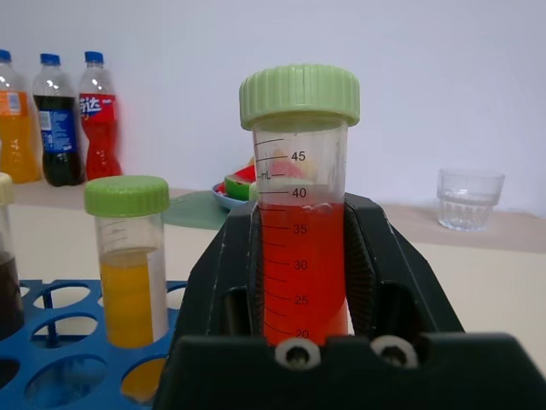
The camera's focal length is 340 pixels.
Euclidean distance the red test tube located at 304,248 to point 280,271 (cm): 1.0
